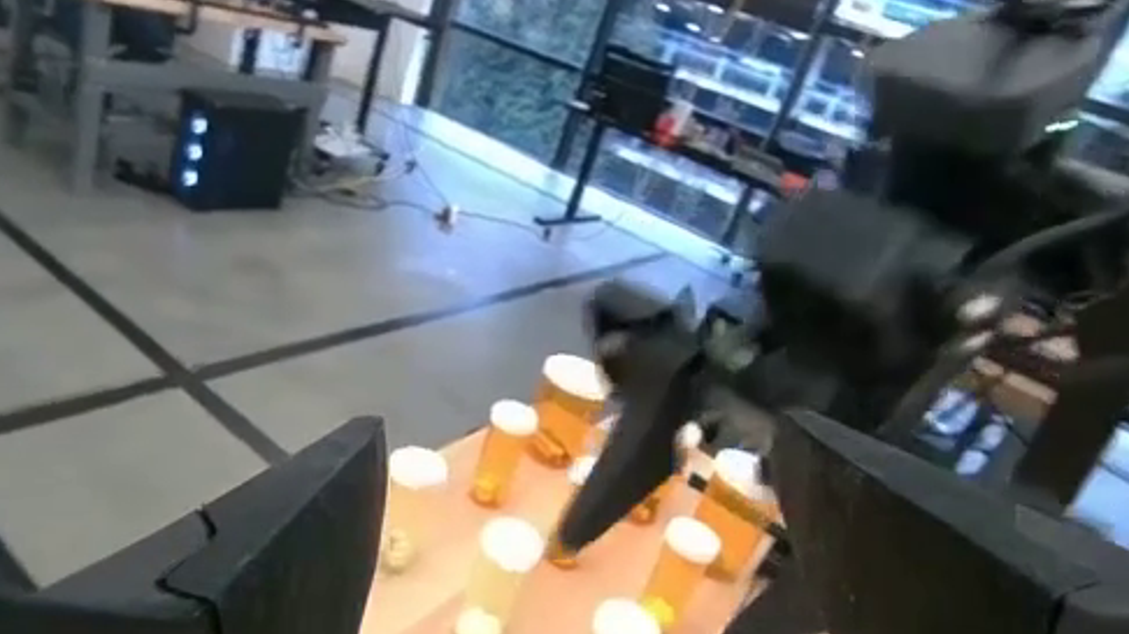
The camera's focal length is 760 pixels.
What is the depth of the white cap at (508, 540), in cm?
34.3
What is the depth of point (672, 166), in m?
4.788
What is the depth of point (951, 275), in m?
0.208
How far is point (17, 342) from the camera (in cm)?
214.0
